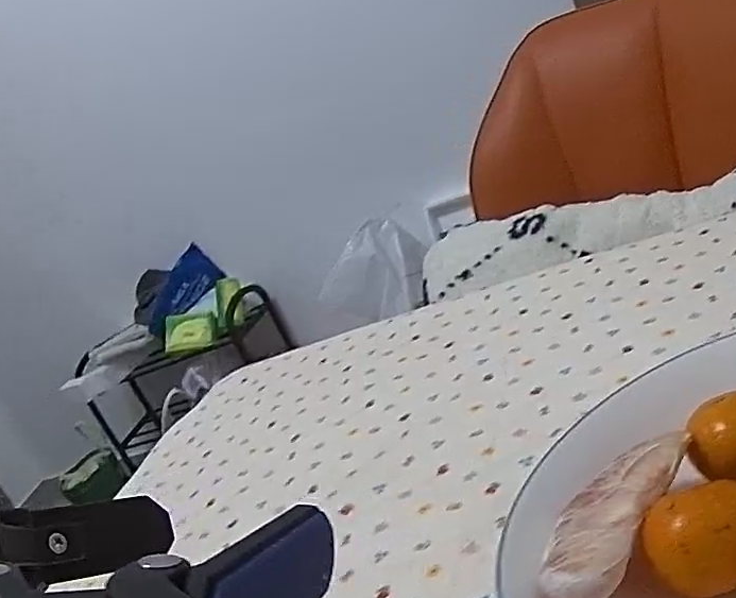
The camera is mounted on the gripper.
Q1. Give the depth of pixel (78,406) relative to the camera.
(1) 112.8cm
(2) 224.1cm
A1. 2

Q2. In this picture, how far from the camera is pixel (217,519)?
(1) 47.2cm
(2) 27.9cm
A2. 1

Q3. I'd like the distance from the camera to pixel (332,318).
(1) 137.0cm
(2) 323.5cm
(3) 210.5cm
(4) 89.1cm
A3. 3

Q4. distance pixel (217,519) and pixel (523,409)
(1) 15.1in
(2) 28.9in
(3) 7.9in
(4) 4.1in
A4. 3

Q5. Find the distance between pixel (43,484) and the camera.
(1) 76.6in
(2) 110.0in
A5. 2

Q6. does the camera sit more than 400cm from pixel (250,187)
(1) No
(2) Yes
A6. 1

